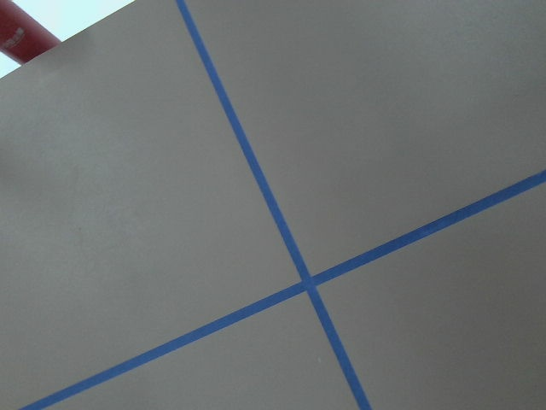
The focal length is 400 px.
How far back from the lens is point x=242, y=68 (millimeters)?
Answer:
Around 433 millimeters
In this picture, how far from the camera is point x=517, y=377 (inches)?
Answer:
Around 13.1 inches
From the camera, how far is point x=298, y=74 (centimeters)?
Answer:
Around 41.9 centimeters
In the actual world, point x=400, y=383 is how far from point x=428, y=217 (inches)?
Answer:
Around 5.9 inches
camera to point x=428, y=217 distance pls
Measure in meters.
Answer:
Around 0.369 meters
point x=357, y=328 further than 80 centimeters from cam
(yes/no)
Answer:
No
